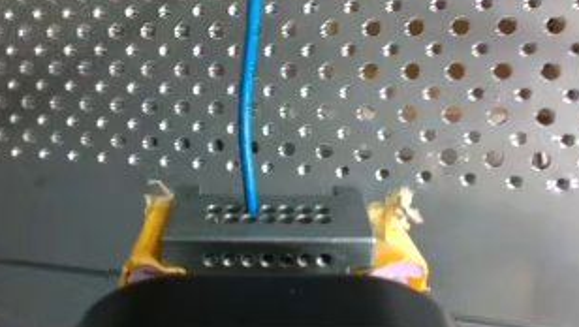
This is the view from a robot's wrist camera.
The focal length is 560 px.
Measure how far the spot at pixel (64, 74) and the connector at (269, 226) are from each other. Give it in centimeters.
Just about 25.0 cm.
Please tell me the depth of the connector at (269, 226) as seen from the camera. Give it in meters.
About 0.115 m.
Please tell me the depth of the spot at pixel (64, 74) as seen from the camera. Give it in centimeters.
The camera is 32.2 cm from the spot at pixel (64, 74).
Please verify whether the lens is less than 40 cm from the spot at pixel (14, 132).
yes
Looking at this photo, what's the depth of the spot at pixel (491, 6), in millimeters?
Around 263 mm.
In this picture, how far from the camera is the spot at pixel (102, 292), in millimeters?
333 mm or so.
